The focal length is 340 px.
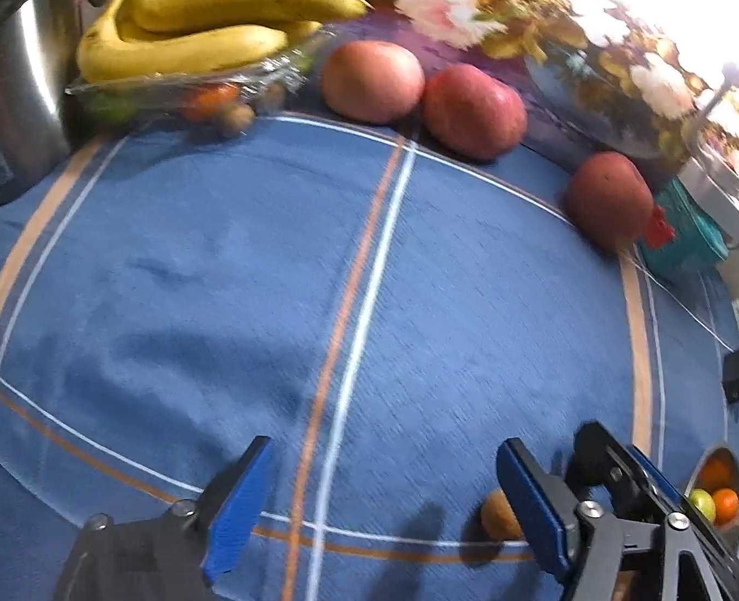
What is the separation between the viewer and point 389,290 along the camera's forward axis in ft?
0.535

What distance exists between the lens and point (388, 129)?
0.725 feet

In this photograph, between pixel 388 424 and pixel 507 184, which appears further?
pixel 507 184

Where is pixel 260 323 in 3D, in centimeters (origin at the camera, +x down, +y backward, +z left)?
(0.9, -14.2, 4.8)

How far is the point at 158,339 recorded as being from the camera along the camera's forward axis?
0.419 feet

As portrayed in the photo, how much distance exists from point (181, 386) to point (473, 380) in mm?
133

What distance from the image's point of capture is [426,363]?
0.150m

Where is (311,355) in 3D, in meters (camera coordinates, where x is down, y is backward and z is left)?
(0.023, -0.140, 0.025)

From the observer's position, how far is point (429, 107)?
0.686 feet

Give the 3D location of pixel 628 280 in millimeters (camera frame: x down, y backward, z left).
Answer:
(-26, -221, -219)

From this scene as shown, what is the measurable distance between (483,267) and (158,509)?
0.666 feet

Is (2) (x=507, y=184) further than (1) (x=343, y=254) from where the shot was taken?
Yes

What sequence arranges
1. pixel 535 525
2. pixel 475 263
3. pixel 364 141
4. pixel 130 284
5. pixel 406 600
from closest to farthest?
pixel 535 525 < pixel 406 600 < pixel 130 284 < pixel 475 263 < pixel 364 141

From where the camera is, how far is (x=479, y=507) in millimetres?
124

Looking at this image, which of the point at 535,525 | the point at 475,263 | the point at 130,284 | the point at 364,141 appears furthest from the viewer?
the point at 364,141

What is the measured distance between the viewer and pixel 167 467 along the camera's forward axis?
0.106m

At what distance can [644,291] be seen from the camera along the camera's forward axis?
22.3 centimetres

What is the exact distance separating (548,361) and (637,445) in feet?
0.334

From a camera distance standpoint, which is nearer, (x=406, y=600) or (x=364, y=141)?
(x=406, y=600)

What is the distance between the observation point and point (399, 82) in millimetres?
191

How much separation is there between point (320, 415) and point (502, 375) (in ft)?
0.301

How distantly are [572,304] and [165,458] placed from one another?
240 mm

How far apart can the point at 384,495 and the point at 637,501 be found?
0.350 ft
